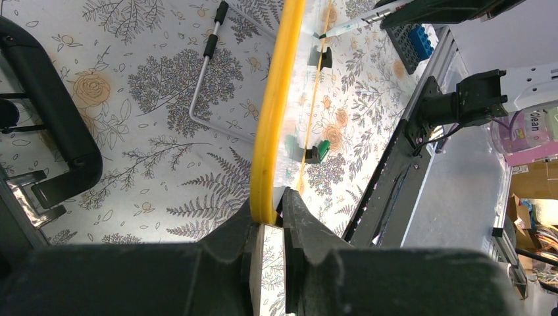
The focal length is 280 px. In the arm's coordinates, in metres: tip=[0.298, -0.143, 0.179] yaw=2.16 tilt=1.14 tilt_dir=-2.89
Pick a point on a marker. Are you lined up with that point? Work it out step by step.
Marker: at (374, 16)
Where the gripper would land if lowered vertically: (179, 201)
Offset right in the picture ~ 0.110 m
Offset up in the picture ~ 0.159 m
Picture right, in the arm's axes = (cos(yaw), sin(yaw)) = (cos(2.16), sin(2.16)) = (-0.556, 0.831)
Picture up, in the arm's axes = (-sin(yaw), cos(yaw)) = (-0.831, -0.556)
Move = offset right * picture right + offset up * picture up = 0.110 * (-0.556, 0.831) + 0.159 * (-0.831, -0.556) = (-0.193, 0.003) m
Target = tip + move = (0.298, -0.143) + (-0.193, 0.003) = (0.105, -0.140) m
Length of the move = sqrt((-0.193)**2 + 0.003**2) = 0.193 m
Lined up (within 0.02 m)? 0.193 >= 0.02, so no
